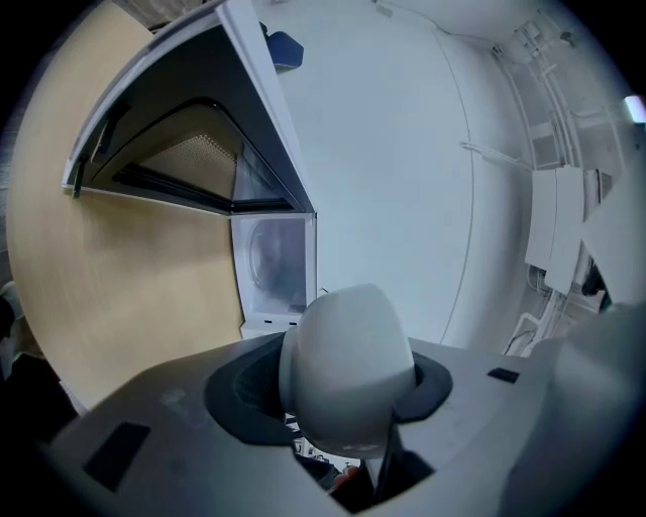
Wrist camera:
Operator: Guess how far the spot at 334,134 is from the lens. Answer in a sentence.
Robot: The picture puts the spot at 334,134 at a depth of 743 mm.
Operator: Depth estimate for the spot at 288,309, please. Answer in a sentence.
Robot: The spot at 288,309 appears at a camera distance of 433 mm.
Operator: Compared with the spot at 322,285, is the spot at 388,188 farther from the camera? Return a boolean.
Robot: False
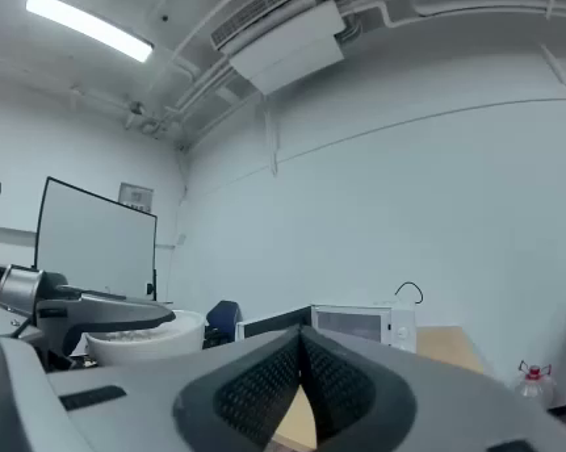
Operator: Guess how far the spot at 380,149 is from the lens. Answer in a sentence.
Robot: The picture puts the spot at 380,149 at a depth of 1215 mm.
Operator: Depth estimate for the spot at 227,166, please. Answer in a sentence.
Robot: The spot at 227,166 appears at a camera distance of 2185 mm.
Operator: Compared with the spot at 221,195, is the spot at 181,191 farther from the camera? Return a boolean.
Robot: True
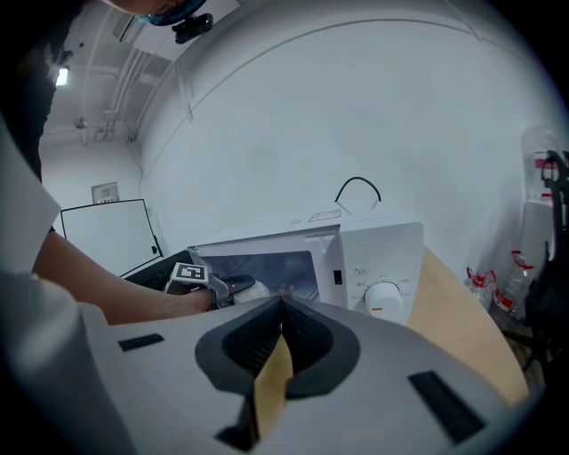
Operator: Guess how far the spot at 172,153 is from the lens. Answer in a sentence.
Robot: The picture puts the spot at 172,153 at a depth of 1026 mm.
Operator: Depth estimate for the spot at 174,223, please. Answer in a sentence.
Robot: The spot at 174,223 appears at a camera distance of 1312 mm.
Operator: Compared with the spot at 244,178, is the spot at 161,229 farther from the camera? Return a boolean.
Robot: True
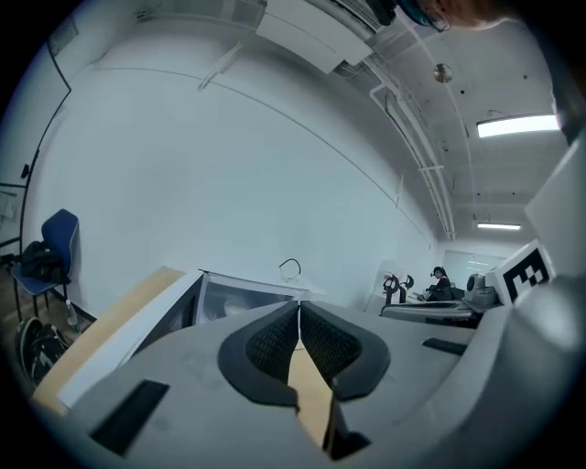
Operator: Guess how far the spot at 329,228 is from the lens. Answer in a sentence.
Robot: The picture puts the spot at 329,228 at a depth of 1157 mm.
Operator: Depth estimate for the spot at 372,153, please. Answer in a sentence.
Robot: The spot at 372,153 appears at a camera distance of 1410 mm.
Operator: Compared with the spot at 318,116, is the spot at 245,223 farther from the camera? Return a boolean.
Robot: False
